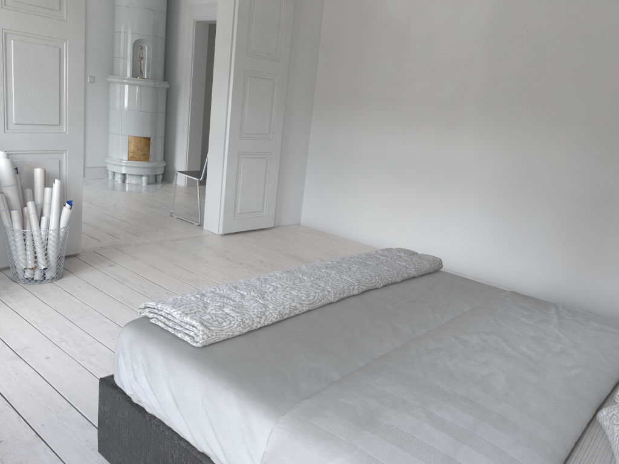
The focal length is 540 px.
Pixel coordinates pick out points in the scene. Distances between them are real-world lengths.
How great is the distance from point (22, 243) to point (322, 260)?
2.24 meters

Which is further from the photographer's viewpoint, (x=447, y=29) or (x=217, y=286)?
(x=447, y=29)

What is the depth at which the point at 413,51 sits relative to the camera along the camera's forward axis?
470 cm

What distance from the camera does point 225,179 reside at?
15.7 feet

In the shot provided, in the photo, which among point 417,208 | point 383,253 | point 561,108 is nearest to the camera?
point 383,253

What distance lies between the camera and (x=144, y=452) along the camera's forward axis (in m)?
1.59

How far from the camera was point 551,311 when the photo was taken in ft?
6.60

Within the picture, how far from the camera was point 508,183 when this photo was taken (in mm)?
4262

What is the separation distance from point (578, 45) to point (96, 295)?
12.1ft

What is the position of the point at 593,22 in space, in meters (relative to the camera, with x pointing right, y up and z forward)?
(1.99, 1.46, 3.76)

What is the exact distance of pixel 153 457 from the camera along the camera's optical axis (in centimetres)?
156

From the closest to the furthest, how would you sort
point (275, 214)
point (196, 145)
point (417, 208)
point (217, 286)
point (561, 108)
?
point (217, 286) < point (561, 108) < point (417, 208) < point (275, 214) < point (196, 145)

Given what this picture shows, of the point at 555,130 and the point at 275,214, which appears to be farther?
the point at 275,214

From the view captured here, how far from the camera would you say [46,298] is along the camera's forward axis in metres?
3.11

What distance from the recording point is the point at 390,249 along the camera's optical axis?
2685 millimetres

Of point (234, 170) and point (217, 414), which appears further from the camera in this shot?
point (234, 170)

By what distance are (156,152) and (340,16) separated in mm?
3135

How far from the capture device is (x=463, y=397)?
4.30 feet

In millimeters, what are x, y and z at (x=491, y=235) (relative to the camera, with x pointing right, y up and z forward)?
(1495, -48, 4398)

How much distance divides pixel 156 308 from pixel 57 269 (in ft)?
7.21

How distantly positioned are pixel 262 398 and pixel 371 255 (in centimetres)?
127

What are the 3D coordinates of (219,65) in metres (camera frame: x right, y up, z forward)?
(-0.79, 1.44, 4.70)

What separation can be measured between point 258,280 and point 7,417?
1066 mm
